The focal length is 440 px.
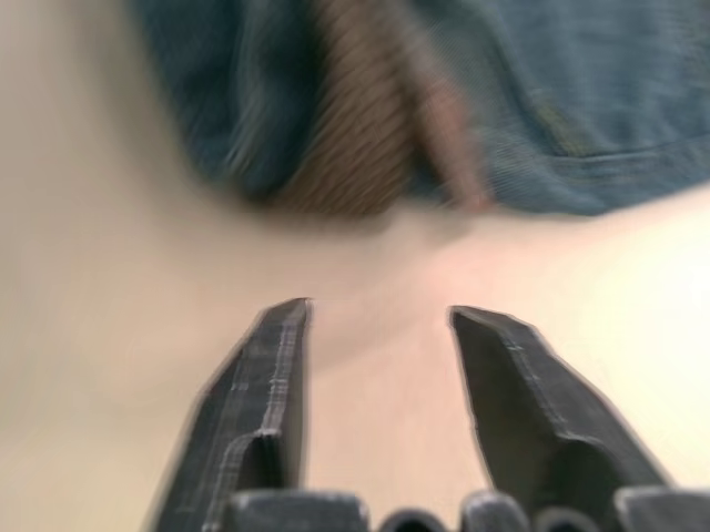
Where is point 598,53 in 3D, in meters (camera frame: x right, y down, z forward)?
(0.105, -0.092, 0.186)

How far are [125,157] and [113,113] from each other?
0.039 ft

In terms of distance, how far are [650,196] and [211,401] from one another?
0.638 feet

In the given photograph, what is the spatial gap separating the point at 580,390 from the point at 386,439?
1.96 inches

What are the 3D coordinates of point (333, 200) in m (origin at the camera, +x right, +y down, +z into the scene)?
(-0.006, -0.017, 0.114)

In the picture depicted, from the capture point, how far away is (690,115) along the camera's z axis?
19.8 cm

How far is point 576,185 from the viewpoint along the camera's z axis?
16.7 centimetres

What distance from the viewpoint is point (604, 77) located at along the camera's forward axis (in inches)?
7.26

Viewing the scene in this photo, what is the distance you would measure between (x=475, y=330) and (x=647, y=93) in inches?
6.86

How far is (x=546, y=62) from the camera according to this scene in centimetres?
16.7

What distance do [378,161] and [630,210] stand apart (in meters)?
0.128

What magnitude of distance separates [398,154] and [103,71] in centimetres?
7.8

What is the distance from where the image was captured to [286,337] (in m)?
0.074

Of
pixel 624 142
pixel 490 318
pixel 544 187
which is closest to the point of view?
pixel 490 318

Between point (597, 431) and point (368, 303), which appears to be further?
point (368, 303)

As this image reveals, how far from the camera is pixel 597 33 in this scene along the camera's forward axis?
188 millimetres

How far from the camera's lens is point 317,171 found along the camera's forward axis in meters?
0.109

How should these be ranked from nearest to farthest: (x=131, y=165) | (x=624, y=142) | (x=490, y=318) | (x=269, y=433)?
(x=269, y=433)
(x=490, y=318)
(x=131, y=165)
(x=624, y=142)

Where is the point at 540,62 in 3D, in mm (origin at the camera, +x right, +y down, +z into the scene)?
(70, -78, 165)

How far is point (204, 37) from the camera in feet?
0.342

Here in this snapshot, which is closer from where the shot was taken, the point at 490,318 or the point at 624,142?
the point at 490,318

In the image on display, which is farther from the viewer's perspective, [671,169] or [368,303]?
[671,169]

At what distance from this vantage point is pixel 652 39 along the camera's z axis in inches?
7.92
